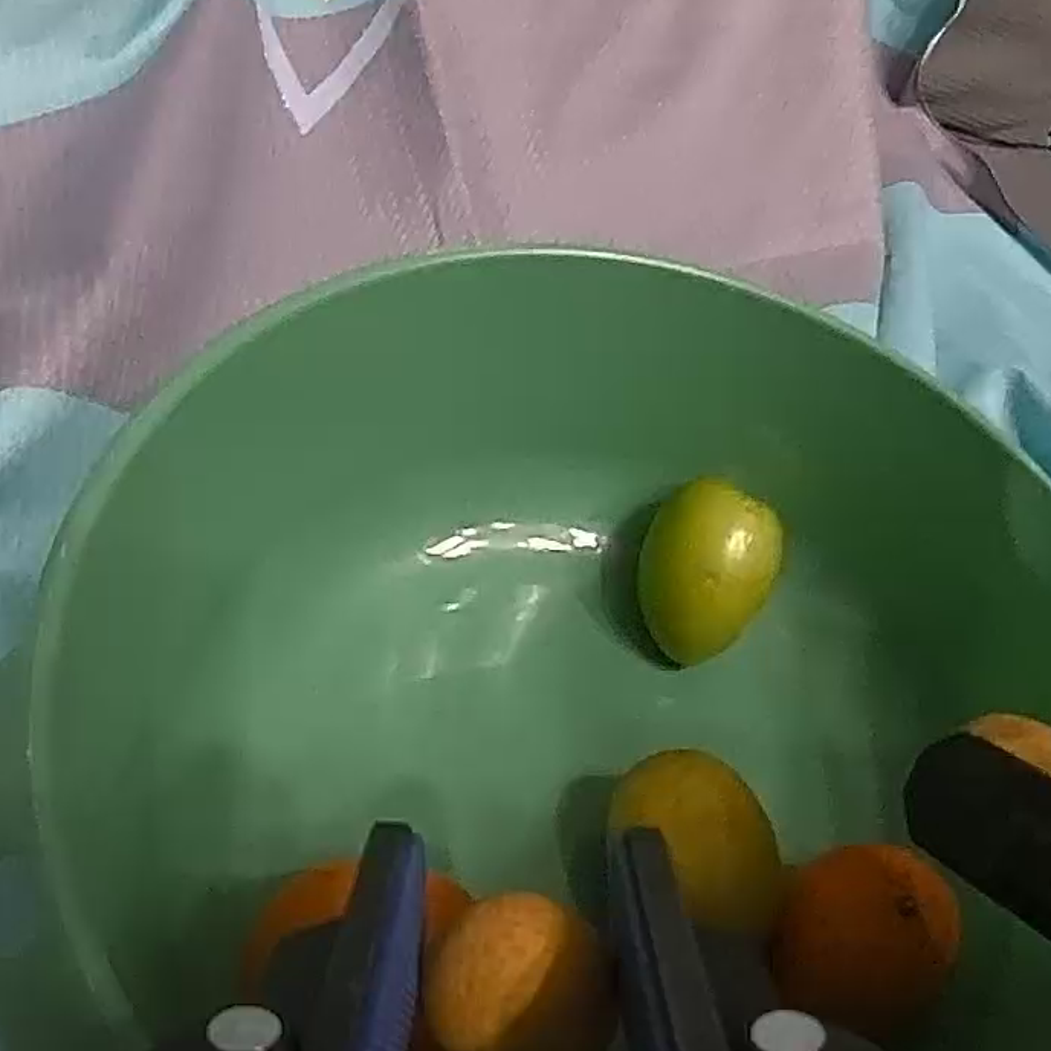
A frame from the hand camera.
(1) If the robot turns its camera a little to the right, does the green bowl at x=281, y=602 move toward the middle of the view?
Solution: no
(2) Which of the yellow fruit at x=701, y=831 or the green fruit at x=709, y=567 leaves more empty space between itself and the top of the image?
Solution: the yellow fruit
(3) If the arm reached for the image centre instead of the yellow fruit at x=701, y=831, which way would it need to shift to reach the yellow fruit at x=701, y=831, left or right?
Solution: right
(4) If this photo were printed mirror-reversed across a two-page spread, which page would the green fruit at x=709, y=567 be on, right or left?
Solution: left
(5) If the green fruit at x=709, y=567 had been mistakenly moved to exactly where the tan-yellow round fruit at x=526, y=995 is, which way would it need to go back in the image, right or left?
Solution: right
